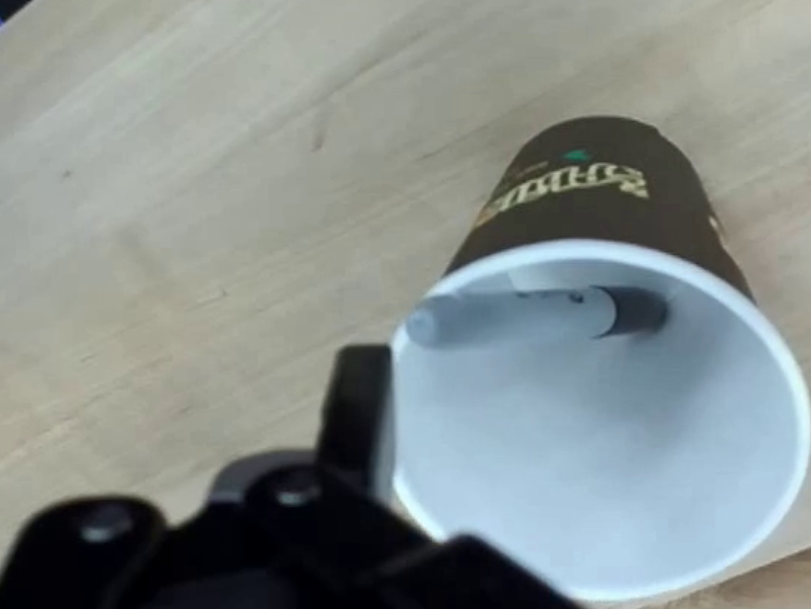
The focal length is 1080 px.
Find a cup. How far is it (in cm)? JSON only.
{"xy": [600, 431], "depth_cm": 28.0}
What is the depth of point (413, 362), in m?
0.224
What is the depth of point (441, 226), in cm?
32.3
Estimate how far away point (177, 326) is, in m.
0.352
